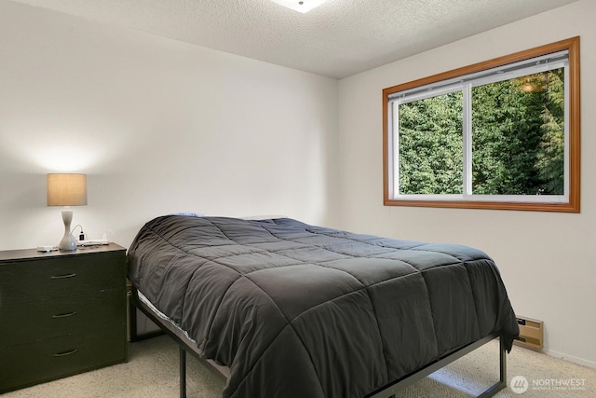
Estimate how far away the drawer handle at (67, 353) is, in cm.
225.0
